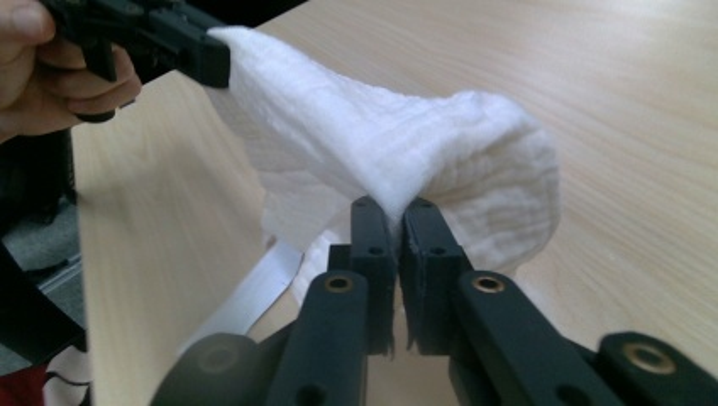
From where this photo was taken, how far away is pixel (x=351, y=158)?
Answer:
about 112 mm
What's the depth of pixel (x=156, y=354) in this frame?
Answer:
about 223 mm
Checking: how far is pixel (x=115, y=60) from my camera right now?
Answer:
about 218 mm
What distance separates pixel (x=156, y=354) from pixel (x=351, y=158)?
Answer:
about 196 mm
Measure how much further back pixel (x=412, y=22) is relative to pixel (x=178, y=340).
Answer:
about 194 mm
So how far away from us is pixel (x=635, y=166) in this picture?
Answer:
about 230 mm
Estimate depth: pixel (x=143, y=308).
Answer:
about 247 mm
